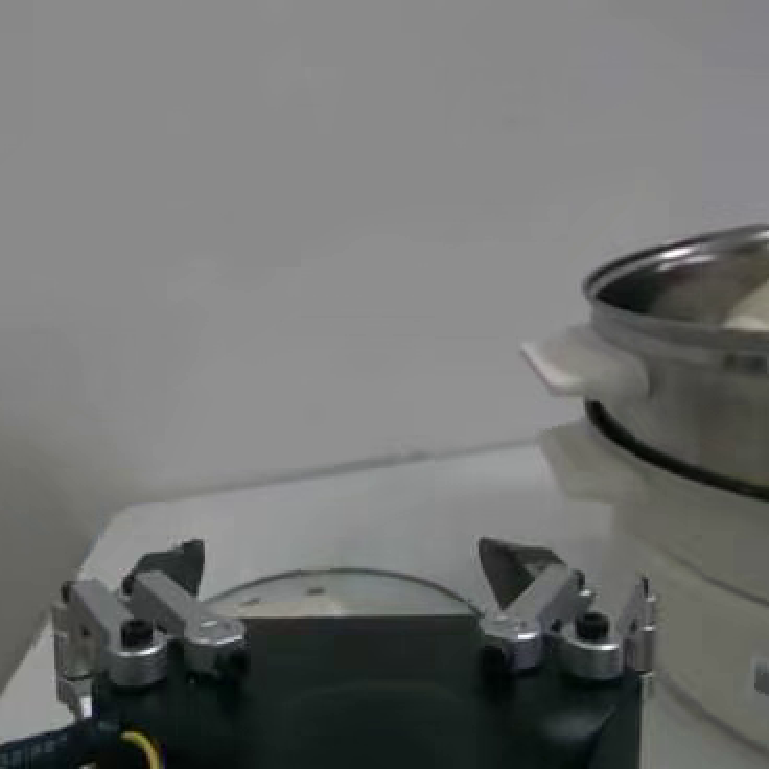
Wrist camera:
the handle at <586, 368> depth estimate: 35 cm
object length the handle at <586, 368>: 7 cm
